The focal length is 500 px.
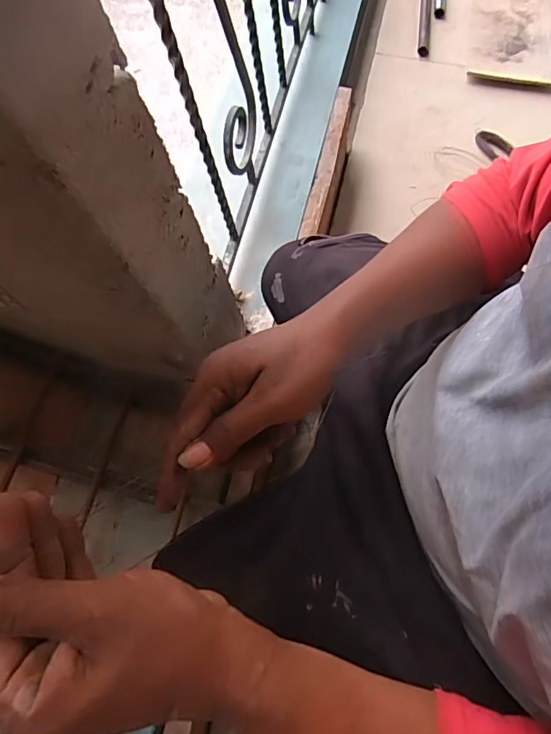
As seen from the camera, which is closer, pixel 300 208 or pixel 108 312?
pixel 108 312

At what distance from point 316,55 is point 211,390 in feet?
3.16

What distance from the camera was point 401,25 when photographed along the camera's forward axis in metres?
1.15

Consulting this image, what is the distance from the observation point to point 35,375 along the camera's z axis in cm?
75.7

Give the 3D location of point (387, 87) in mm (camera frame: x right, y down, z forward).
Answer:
(248, -610, 1038)

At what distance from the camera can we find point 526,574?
0.802ft

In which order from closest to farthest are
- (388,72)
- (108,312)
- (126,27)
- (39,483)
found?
1. (108,312)
2. (39,483)
3. (388,72)
4. (126,27)

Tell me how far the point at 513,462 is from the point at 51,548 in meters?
0.26

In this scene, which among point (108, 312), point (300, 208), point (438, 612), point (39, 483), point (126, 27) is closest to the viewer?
point (438, 612)

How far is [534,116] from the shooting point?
3.234ft

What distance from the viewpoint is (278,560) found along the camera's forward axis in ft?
1.60

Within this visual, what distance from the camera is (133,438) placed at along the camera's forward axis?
754 millimetres

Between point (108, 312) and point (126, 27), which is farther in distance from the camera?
point (126, 27)

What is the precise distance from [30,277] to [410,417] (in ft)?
1.20

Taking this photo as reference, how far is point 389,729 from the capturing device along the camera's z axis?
0.28m

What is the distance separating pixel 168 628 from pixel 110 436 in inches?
21.14

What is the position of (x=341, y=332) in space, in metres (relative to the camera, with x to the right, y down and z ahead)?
(0.046, -0.024, 0.336)

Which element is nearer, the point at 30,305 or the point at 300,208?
the point at 30,305

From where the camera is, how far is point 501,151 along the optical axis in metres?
0.97

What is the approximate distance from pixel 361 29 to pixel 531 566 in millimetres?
1208

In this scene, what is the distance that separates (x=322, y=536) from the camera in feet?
1.61

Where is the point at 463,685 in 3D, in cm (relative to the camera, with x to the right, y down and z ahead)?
(16.8, 27.8, 43.9)

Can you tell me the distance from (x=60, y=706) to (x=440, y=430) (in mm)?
257
